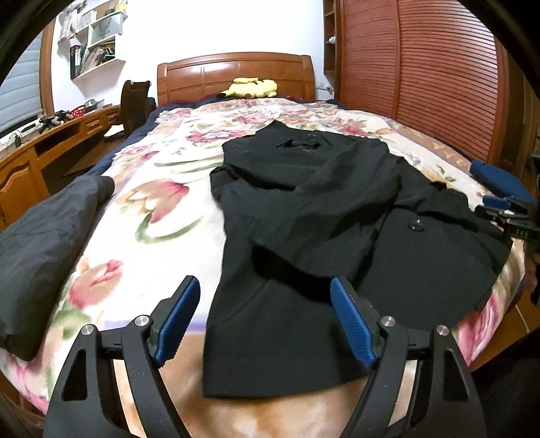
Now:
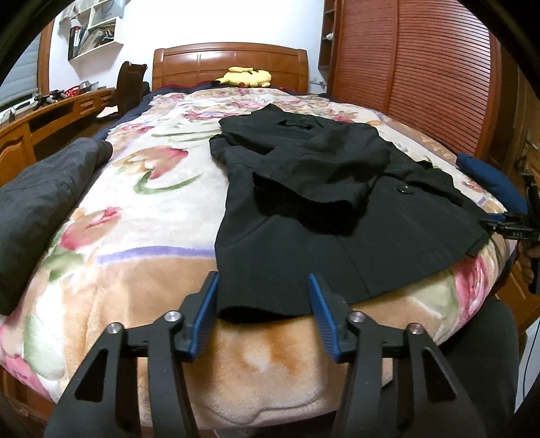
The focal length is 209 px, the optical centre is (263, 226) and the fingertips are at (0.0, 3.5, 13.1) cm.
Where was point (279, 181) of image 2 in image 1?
[274, 249]
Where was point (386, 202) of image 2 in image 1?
[394, 248]
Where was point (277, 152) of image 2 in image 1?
[273, 204]
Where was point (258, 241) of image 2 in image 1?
[248, 321]
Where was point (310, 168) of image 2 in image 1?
[308, 225]
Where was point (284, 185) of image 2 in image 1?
[278, 254]
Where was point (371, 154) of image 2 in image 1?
[380, 189]
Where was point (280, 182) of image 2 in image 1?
[274, 251]
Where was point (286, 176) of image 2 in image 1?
[281, 241]
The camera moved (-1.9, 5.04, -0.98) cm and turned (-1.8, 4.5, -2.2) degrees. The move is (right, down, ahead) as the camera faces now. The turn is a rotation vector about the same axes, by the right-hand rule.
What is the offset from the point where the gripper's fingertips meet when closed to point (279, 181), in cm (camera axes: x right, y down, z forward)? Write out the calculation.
Same point in image 1: (274, 249)
Lens distortion: small
Without the rotation = (274, 249) rotated by (1.8, -4.5, 2.2) degrees = (257, 242)
Shift in y = 242 - 181 = 61 px
Pixels from centre = 242 - 226 = 16 px
Depth = (focal length × move down - pixels from centre × move ahead) / shift = (209 × 5.04 - 16 × (-0.98)) / 61 = (1053.36 - (-15.68)) / 61 = 1069.04 / 61 = 17.5 cm
Right of the camera = (x - centre x) × depth / focal length = (279 - 263) × 17.5 / 209 = 1.3 cm
Down from the camera = (y - centre y) × depth / focal length = (181 - 226) × 17.5 / 209 = -3.8 cm
Offset = (right, down, depth) - fingertips = (1.3, -3.8, 17.5) - (0.0, 3.5, 13.1) = (1.3, -7.3, 4.4) cm
Between the fingers? no
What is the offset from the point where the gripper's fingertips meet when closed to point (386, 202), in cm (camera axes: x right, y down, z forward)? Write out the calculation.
Same point in image 1: (394, 248)
Lens distortion: too large to triangulate
Depth by eye ≈ 21.2 cm
Right of the camera ≈ 14.3 cm
Down from the camera ≈ -2.7 cm
Offset = (right, down, depth) - fingertips = (14.3, -2.7, 21.2) - (0.0, 3.5, 13.1) = (14.3, -6.2, 8.1) cm
Between the fingers? no
